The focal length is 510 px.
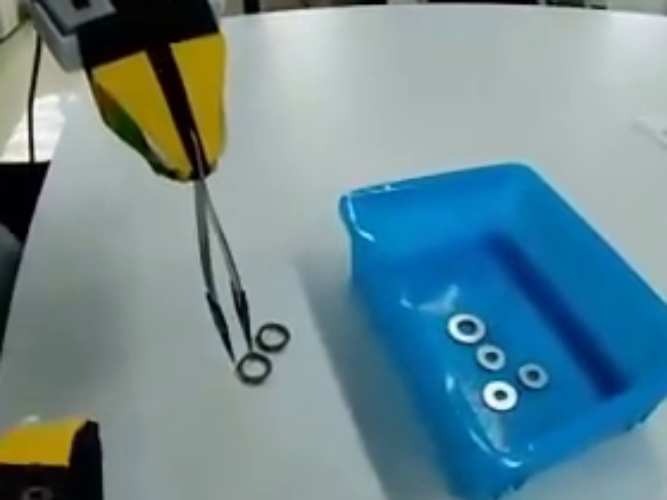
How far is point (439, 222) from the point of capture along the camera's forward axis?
0.296 meters

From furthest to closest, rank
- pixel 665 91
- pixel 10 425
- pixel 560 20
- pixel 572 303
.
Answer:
pixel 560 20
pixel 665 91
pixel 572 303
pixel 10 425

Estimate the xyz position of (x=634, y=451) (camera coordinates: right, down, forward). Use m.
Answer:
(0.141, 0.102, 0.199)

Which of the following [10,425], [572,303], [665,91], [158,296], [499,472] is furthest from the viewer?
[665,91]

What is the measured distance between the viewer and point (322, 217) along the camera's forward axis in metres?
0.338

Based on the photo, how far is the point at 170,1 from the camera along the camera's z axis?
166 mm

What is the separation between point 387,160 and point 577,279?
18.7cm

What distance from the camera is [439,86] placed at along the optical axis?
1.641 ft

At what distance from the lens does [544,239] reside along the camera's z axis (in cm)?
27.9

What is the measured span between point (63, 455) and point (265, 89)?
45.4cm

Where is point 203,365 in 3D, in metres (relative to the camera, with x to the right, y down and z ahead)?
(-0.067, 0.059, 0.248)

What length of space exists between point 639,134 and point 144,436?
0.499m

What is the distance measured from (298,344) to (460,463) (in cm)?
10.6

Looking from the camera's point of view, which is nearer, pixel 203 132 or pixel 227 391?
pixel 203 132

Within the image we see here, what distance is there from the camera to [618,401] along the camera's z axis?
0.167 m

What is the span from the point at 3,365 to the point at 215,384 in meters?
0.131

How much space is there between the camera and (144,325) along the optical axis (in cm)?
26.8

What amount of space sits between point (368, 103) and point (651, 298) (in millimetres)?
334

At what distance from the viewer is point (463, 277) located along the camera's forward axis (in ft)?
0.952

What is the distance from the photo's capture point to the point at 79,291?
0.934 ft

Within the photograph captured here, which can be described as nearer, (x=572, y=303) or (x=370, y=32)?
(x=572, y=303)

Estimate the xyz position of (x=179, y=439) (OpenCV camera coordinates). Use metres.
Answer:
(-0.073, 0.088, 0.216)

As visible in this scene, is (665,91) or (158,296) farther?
(665,91)
